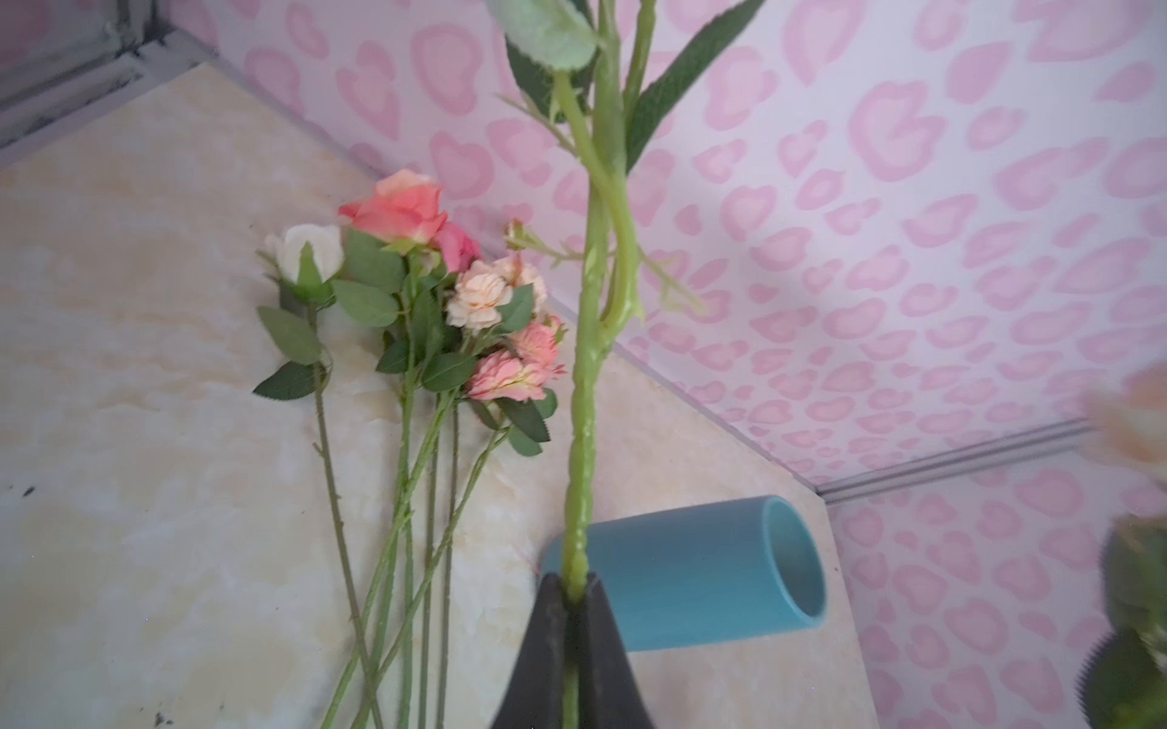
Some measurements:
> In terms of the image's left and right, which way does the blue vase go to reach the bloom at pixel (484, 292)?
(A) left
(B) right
(A) left
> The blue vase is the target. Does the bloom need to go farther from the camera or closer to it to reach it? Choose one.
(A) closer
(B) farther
(A) closer
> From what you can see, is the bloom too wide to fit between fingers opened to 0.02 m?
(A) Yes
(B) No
(A) Yes
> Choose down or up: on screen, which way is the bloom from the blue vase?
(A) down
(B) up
(B) up
